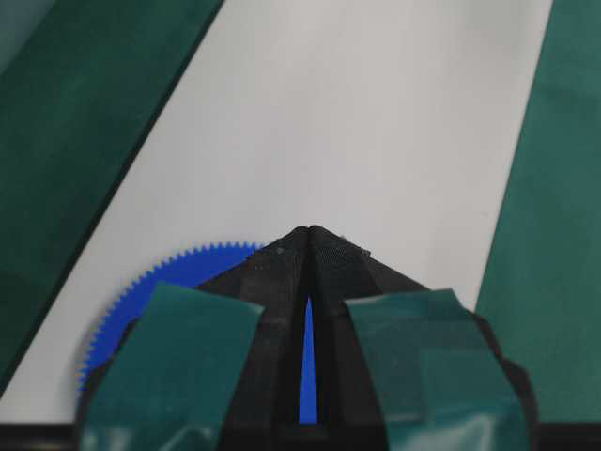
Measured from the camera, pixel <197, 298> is 8.8 cm away.
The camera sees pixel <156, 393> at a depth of 6.9 cm.
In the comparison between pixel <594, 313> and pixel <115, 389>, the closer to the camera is pixel <115, 389>.
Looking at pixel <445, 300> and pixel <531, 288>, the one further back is pixel <531, 288>.
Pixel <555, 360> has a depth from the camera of 31.7 cm.
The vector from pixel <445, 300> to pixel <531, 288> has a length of 27.1 cm.
